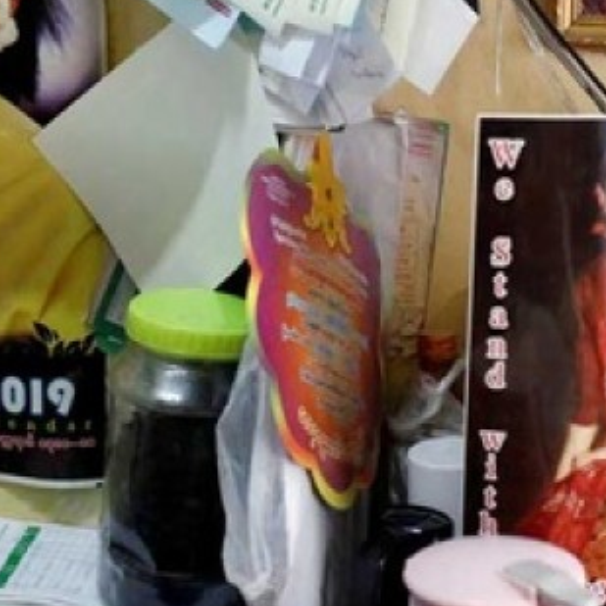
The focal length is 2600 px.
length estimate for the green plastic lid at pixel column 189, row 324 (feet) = 0.3
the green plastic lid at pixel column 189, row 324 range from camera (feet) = 6.4
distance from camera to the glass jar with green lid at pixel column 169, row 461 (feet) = 6.5
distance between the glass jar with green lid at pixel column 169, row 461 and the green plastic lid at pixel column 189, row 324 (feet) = 0.4
